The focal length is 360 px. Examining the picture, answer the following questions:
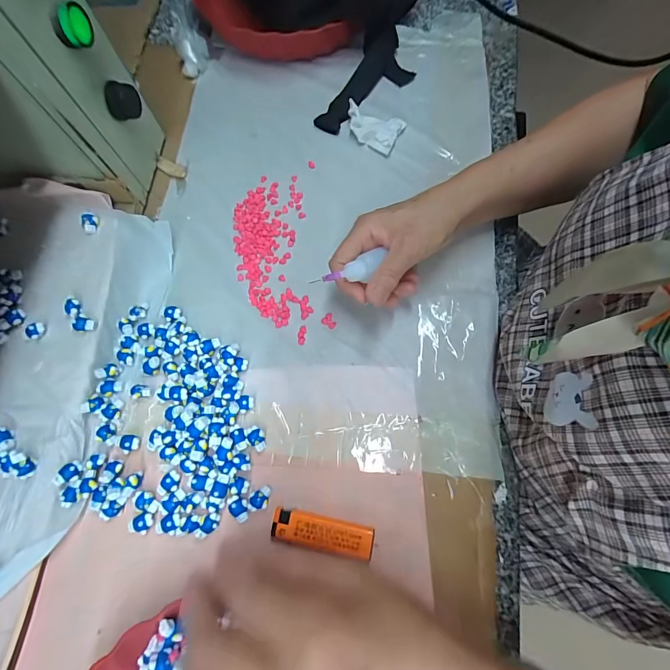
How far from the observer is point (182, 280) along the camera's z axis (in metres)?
0.371

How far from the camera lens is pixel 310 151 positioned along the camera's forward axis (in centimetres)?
41.3

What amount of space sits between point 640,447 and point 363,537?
0.194m

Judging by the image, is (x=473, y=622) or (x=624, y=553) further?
(x=473, y=622)

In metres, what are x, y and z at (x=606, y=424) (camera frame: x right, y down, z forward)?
(0.138, 0.045, 0.185)

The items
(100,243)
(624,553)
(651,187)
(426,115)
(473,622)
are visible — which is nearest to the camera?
(624,553)

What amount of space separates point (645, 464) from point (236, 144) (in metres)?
0.474

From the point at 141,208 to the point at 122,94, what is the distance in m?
0.106

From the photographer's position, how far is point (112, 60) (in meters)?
0.333

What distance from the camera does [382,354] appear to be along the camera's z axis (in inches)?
13.27

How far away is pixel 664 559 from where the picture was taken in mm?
171

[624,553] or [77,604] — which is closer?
[624,553]

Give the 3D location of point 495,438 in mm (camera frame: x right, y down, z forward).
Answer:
(138, 89, 312)

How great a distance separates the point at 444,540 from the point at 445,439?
0.254 feet

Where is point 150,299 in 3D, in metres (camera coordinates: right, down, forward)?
(-0.187, -0.036, 0.367)

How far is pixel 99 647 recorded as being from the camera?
282 millimetres

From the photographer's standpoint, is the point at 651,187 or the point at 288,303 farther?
the point at 288,303

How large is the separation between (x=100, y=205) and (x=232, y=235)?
132mm

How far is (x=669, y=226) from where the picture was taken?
20.0 centimetres

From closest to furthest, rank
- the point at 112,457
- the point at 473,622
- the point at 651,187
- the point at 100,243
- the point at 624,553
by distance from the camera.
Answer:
the point at 624,553 < the point at 651,187 < the point at 473,622 < the point at 112,457 < the point at 100,243

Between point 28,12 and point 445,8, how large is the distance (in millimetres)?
499

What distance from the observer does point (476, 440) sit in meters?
0.310

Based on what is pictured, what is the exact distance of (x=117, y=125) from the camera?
353mm
